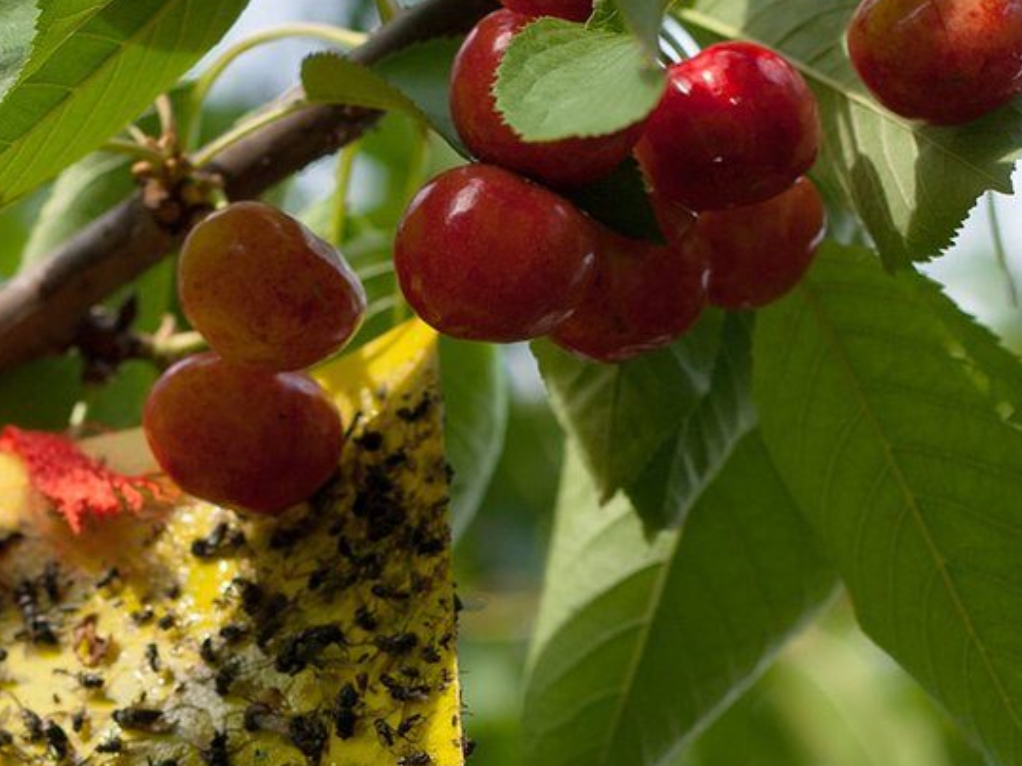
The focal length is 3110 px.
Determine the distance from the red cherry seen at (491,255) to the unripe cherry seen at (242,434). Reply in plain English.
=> The vector from the red cherry seen at (491,255) to the unripe cherry seen at (242,434) has a length of 0.036 m.
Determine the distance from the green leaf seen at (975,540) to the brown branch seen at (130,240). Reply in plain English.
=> The vector from the green leaf seen at (975,540) to the brown branch seen at (130,240) has a length of 0.105 m.
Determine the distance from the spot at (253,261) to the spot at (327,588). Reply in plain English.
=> The vector from the spot at (253,261) to the spot at (327,588) has a length of 0.034 m.
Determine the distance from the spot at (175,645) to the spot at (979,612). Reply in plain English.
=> The vector from the spot at (175,645) to the spot at (979,612) has a length of 0.092 m.
